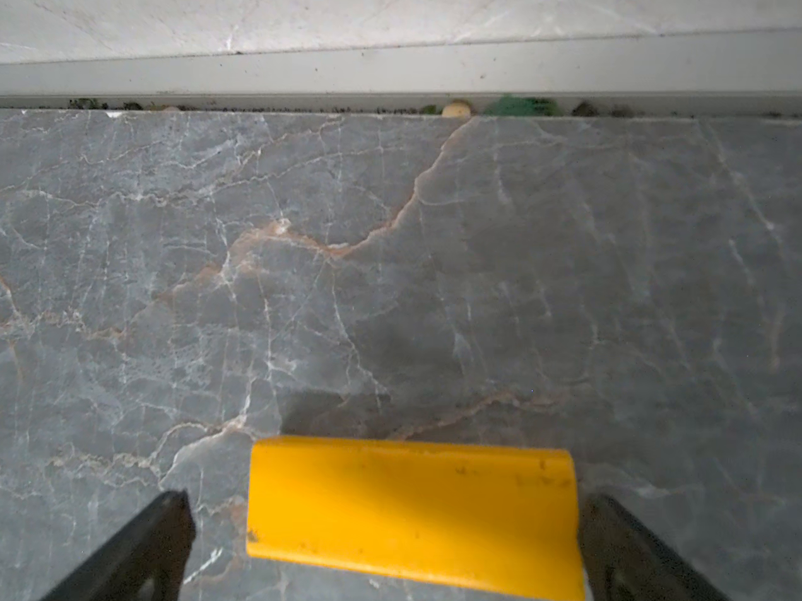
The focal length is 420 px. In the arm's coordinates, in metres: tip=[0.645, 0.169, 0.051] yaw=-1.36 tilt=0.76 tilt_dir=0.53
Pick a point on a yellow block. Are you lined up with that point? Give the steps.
Yellow block: pixel (440, 514)
Spot straight below the gripper: (411, 497)
Error right in the picture ≈ 0.007 m
Error up in the picture ≈ -0.004 m
Picture right, in the arm's axes = (cos(yaw), sin(yaw)) = (cos(-1.36), sin(-1.36)) = (0.209, -0.978)
Picture up, in the arm's axes = (-sin(yaw), cos(yaw)) = (0.978, 0.209)
Move = error right × picture right + error up × picture up = 0.007 × (0.209, -0.978) + (-0.004) × (0.978, 0.209) = (-0.002, -0.008) m
New position = tip + move = (0.645, 0.169) + (-0.002, -0.008) = (0.643, 0.161) m
Distance to move = √((-0.002)² + (-0.008)²) = 0.008 m
Lined up (within 0.02 m)? 0.008 < 0.02, so yes
